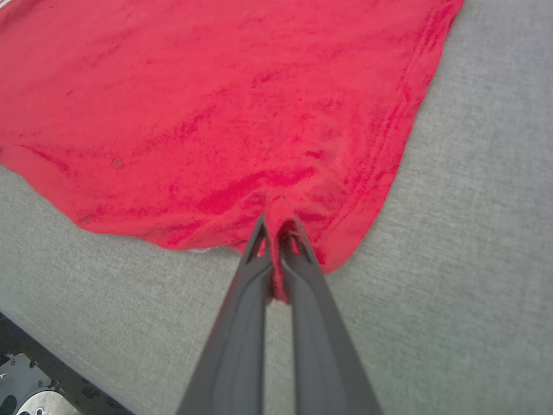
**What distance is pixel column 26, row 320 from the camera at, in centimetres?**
17.7 centimetres

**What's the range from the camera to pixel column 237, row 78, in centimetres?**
18.4 centimetres

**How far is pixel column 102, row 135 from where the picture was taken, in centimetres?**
18.9 centimetres

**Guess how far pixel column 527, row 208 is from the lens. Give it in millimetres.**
137 millimetres

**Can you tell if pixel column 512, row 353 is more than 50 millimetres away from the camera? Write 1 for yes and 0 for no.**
1

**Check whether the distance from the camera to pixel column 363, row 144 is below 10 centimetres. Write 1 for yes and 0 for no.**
0

